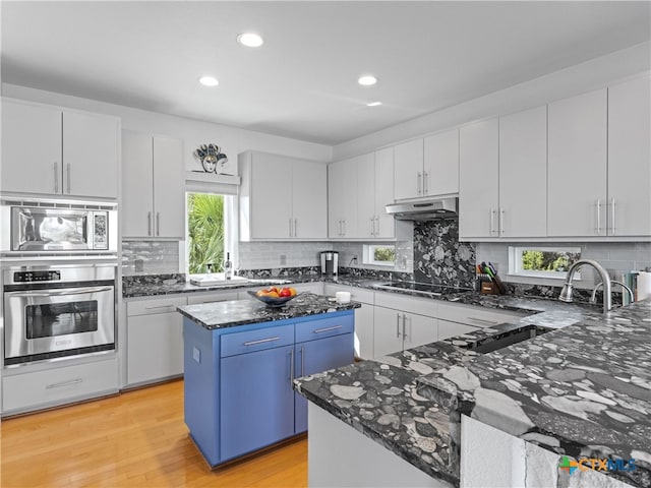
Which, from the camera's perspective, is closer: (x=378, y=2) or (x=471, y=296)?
(x=378, y=2)

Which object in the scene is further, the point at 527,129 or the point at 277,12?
the point at 527,129

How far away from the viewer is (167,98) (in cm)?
350

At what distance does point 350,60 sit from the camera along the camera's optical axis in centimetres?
276

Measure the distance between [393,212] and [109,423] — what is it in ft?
9.93

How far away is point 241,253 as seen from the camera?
4566mm

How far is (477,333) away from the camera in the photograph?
1.82 metres

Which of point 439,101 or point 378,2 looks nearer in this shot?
point 378,2

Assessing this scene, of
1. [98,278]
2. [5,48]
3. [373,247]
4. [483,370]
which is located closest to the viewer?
[483,370]

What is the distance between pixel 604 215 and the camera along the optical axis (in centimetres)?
252

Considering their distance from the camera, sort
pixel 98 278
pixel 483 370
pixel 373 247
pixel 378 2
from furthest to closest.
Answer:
pixel 373 247 → pixel 98 278 → pixel 378 2 → pixel 483 370

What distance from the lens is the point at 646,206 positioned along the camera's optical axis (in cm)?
235

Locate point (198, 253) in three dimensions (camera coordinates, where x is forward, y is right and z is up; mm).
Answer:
(4375, -1464, -112)

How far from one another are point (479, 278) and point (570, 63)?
6.01 feet

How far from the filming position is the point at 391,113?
394cm

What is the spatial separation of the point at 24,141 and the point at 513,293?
164 inches

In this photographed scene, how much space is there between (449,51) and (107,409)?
3738 mm

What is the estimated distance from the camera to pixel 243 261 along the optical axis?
4.58m

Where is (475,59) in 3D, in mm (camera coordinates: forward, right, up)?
(2750, 1090, 1342)

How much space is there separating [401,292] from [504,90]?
6.59 ft

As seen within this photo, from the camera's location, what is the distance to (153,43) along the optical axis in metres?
2.51

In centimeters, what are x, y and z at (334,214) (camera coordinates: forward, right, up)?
(484, 11, 38)

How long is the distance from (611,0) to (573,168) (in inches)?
40.0
